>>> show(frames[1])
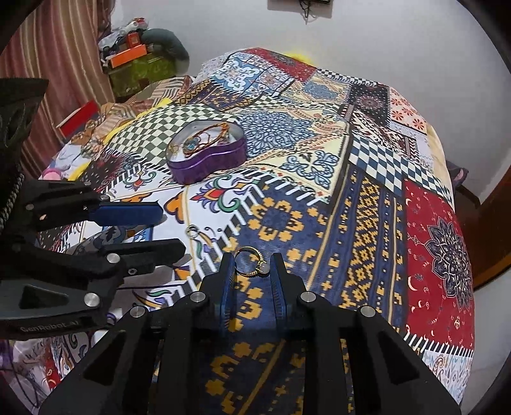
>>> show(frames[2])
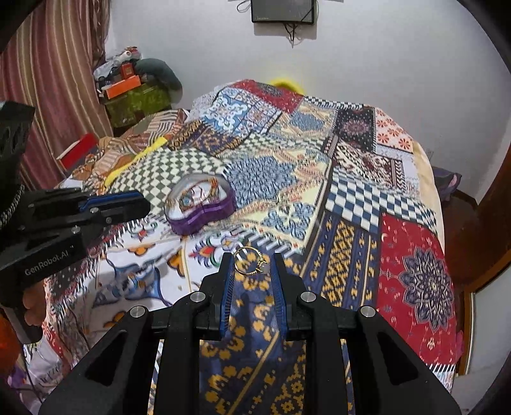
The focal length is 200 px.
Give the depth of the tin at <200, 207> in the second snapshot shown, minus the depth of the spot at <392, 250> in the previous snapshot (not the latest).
11.1 centimetres
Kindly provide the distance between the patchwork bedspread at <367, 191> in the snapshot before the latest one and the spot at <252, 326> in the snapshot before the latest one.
17.5 centimetres
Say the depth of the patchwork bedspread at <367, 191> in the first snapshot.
18.4 centimetres
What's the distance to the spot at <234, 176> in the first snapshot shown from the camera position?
18.0 centimetres
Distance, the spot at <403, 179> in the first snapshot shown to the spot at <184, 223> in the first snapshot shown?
27.0 centimetres
